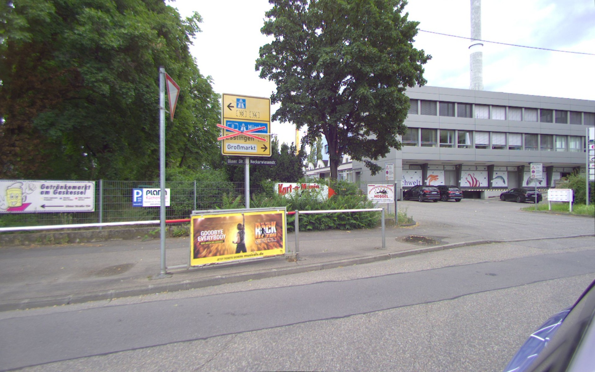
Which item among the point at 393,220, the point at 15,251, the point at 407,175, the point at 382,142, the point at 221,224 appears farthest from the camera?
the point at 407,175

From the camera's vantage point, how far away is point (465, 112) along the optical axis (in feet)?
122

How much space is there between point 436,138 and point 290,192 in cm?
3048

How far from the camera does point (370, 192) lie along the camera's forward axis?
11557 millimetres

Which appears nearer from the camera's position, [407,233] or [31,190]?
[31,190]

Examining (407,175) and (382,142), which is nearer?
(382,142)

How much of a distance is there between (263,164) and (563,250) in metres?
8.29

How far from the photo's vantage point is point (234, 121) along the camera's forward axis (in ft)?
29.6

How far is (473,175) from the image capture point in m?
39.3

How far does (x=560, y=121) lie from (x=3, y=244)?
5230 cm

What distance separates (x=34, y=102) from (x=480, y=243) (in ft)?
48.3

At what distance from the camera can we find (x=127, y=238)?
28.0 ft

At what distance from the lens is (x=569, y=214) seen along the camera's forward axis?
17343 mm

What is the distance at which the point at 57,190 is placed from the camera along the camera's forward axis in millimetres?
8203

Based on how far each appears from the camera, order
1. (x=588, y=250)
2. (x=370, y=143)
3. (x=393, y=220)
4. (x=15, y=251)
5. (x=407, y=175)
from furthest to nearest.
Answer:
1. (x=407, y=175)
2. (x=370, y=143)
3. (x=393, y=220)
4. (x=588, y=250)
5. (x=15, y=251)

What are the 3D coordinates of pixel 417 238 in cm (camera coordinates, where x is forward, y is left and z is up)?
(916, -368, -160)

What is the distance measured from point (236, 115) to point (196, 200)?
2766 millimetres

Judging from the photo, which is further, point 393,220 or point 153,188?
point 393,220

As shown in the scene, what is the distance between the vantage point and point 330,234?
946cm

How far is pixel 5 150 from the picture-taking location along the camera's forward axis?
9298 millimetres

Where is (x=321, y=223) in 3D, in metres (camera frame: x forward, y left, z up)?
(10.32, -0.94, -1.34)

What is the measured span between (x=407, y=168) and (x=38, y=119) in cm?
3546

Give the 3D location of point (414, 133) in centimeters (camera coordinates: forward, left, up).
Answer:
(3722, -1465, 571)
